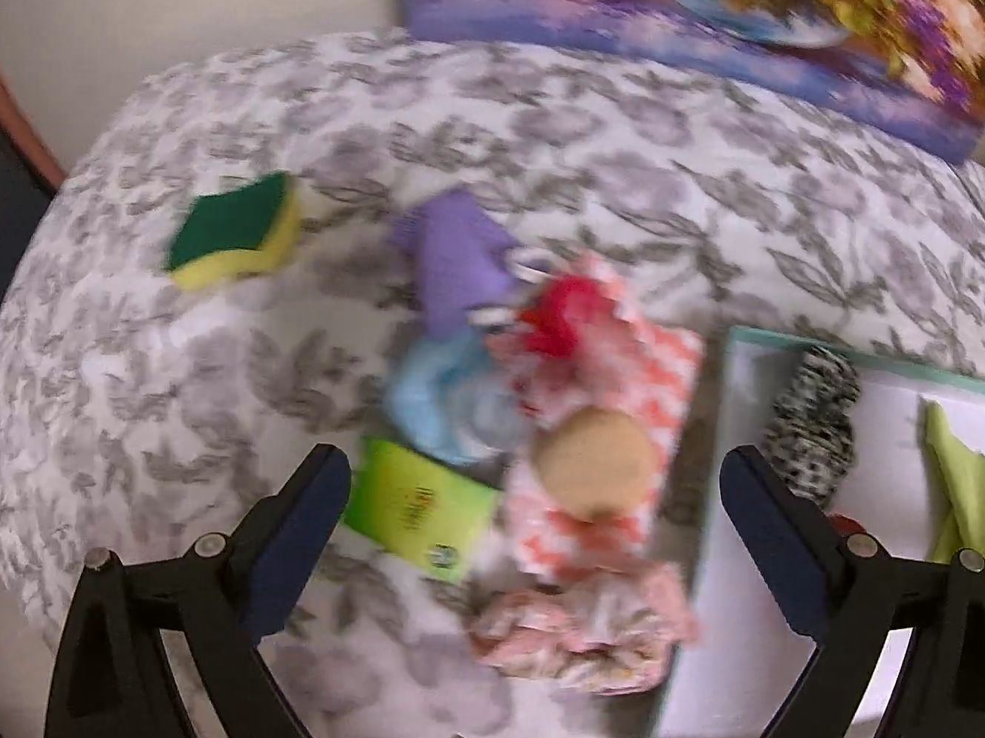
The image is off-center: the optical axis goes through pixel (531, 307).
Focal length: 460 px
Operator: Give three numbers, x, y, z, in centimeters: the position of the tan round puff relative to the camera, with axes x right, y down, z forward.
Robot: (2.5, 5.8, 17.7)
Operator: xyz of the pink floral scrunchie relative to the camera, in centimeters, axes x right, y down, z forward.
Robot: (1.9, 12.5, 15.5)
